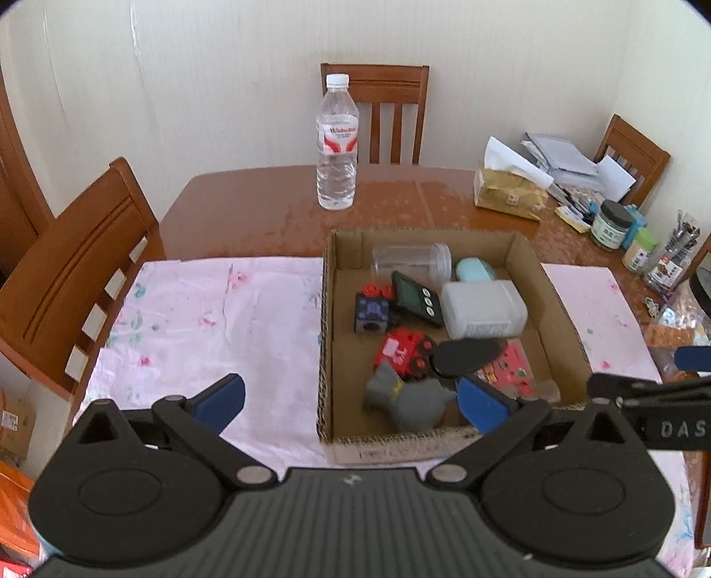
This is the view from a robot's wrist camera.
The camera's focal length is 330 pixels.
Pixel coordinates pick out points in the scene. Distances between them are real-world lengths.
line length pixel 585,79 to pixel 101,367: 178 cm
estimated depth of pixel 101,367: 32 cm
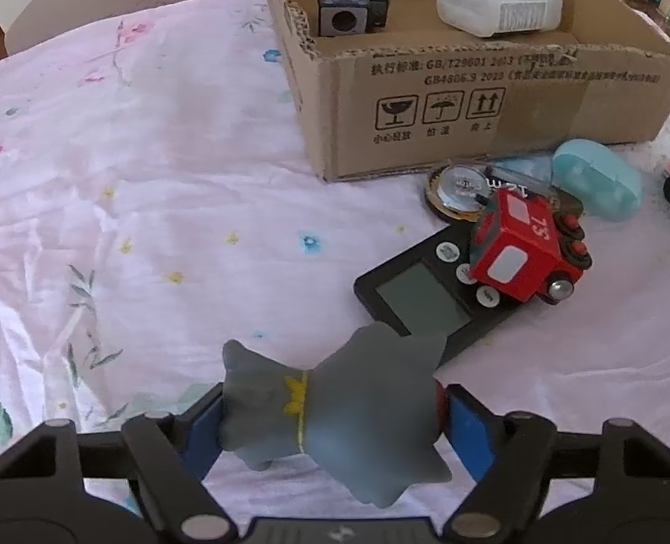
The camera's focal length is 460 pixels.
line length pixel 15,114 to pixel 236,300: 26 cm
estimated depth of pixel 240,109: 27 cm
